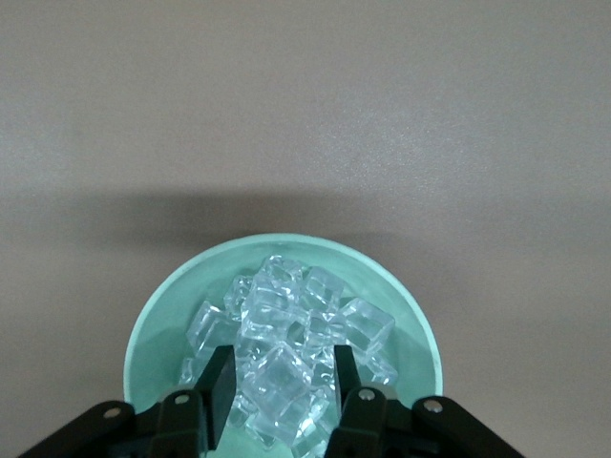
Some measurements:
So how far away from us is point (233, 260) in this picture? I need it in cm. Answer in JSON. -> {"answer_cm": 17.9}
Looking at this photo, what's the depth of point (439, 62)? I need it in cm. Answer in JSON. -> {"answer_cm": 19.0}
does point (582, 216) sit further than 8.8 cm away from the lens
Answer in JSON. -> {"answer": true}
